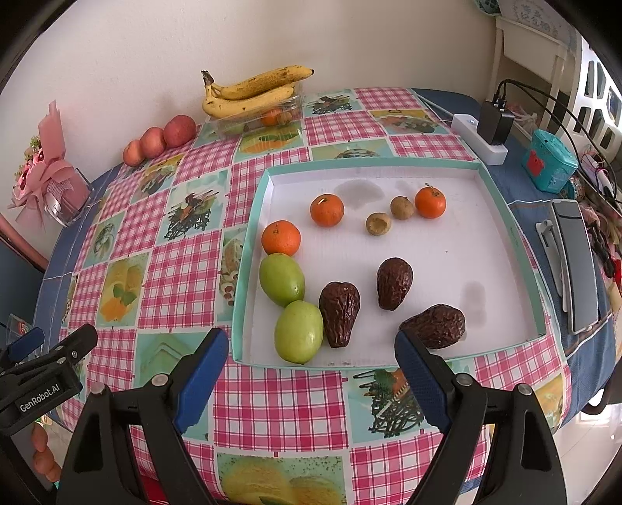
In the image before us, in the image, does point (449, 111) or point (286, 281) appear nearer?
point (286, 281)

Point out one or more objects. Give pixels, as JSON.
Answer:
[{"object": "teal box", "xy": [548, 161]}, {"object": "phone", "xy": [575, 264]}]

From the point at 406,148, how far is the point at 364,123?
97mm

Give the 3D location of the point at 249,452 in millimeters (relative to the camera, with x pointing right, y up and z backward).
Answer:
(-54, -166, -160)

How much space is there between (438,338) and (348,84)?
551mm

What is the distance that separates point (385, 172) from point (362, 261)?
0.435 ft

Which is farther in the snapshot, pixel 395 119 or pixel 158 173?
pixel 158 173

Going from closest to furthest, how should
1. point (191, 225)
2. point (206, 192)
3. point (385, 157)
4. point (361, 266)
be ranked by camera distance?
point (361, 266) < point (385, 157) < point (191, 225) < point (206, 192)

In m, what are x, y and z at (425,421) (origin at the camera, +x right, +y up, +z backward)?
(0.097, -0.130, -0.153)

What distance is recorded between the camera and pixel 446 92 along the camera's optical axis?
1.343 ft

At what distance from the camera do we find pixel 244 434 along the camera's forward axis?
17.1 cm

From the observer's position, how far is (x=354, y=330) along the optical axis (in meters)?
0.205

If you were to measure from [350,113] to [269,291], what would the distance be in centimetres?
38.2

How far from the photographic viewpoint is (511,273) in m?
0.196

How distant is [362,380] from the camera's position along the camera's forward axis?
0.185m

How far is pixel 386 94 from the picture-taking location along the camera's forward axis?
0.405 m

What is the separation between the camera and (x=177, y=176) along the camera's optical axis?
0.369m

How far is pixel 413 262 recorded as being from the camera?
0.225 m
